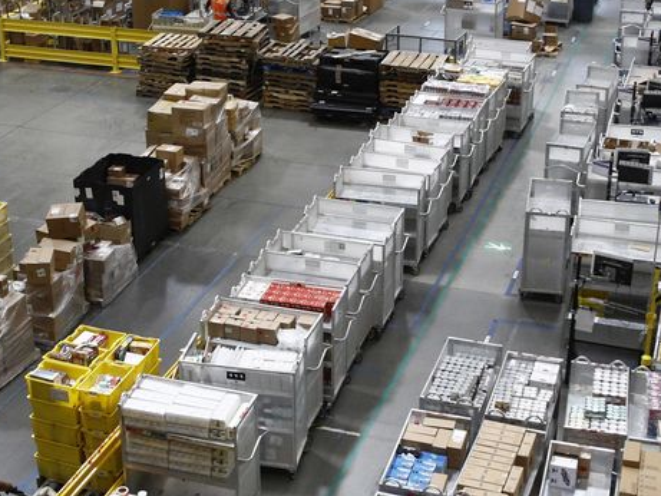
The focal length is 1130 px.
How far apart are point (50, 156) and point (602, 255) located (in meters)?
8.35

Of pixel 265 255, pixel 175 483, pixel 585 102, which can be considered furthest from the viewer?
pixel 585 102

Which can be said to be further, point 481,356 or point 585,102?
point 585,102

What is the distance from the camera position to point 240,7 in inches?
818

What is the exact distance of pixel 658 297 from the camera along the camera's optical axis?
10.1 metres

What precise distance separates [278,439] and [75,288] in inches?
138

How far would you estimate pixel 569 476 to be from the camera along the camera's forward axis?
8402mm

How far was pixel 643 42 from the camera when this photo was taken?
1771 cm

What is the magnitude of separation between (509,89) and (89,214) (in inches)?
276

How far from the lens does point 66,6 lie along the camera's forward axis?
2099 centimetres

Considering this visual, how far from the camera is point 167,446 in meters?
8.87

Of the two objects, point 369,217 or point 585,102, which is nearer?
point 369,217

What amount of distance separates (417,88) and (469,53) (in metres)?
1.20

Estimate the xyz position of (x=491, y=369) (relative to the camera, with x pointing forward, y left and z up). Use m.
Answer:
(9.69, -1.36, -1.01)

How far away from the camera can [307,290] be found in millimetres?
10615

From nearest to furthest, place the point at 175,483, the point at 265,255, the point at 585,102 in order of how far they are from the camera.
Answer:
the point at 175,483
the point at 265,255
the point at 585,102

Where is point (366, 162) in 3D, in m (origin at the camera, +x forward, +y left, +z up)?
(13.51, -0.43, 1.03)

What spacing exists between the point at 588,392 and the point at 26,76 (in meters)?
13.3

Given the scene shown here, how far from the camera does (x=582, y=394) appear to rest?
9.33 m

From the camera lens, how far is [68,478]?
378 inches

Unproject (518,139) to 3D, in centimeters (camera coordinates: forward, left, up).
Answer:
(1702, -284, 165)

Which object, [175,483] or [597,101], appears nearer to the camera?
[175,483]

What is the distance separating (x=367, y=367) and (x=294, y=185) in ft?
15.1
